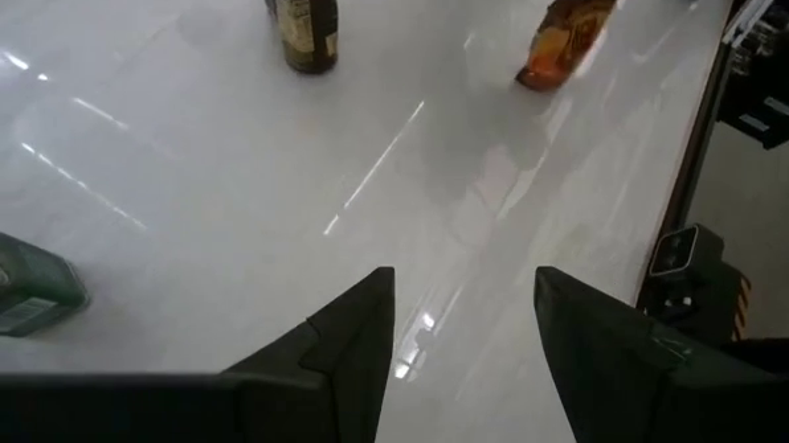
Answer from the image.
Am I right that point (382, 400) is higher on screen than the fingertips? No.
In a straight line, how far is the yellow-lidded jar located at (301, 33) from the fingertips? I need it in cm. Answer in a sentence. Distance from the claw tips to the yellow-lidded jar located at (301, 33) is estimated at 30.4 cm.
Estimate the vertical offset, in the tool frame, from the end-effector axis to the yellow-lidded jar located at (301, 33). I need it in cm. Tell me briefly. Shift 7.1 cm up.
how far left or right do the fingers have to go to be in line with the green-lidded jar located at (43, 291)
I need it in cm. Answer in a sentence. For the fingers to line up with the green-lidded jar located at (43, 291), the hand should shift 24.4 cm to the left.
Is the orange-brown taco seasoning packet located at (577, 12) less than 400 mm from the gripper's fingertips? yes
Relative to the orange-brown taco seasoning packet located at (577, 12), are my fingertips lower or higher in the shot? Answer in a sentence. The fingertips are lower in the shot.
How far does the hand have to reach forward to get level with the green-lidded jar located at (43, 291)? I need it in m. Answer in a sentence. Moving straight along its axis, the tool tip reaches the level of the green-lidded jar located at (43, 291) after 0.127 m.
